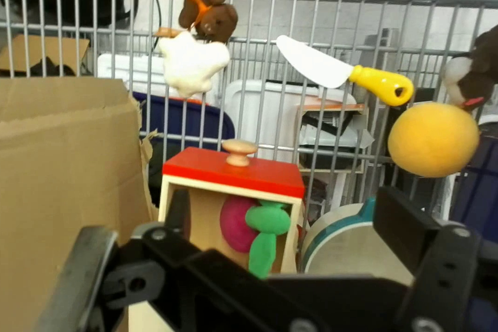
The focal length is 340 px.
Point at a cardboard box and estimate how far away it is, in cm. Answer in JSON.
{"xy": [39, 154], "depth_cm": 24.5}
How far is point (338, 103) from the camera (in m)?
0.721
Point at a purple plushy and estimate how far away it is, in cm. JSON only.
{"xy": [239, 235], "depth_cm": 30.7}
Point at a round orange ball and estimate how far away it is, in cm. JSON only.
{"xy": [435, 131], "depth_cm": 27.6}
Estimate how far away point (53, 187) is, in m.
0.259
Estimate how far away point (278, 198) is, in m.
0.269
